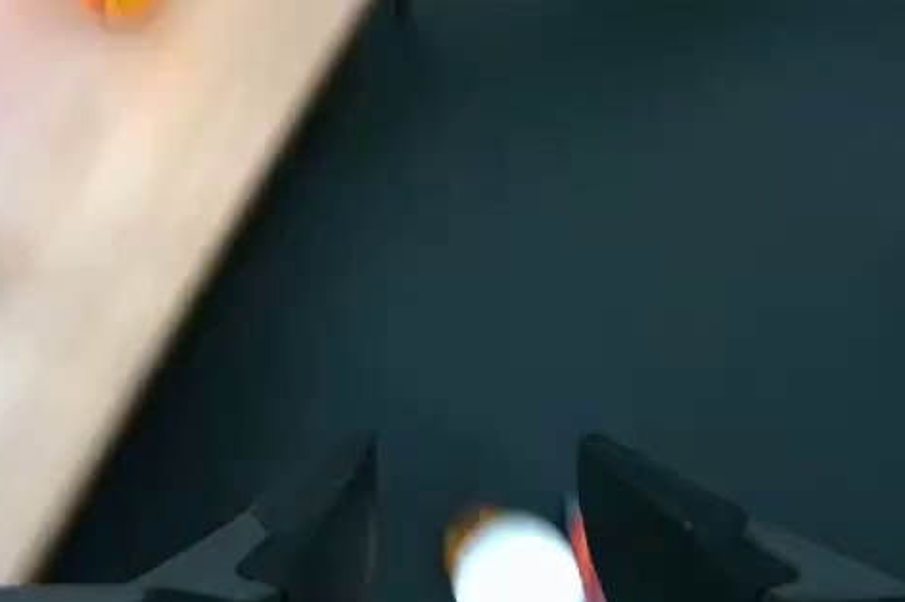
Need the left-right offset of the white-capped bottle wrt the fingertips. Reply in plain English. About 23 mm right, I think.
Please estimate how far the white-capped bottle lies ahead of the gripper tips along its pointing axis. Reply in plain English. Still 80 mm.
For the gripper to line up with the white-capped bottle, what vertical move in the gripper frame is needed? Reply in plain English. Moving 95 mm down aligns it.
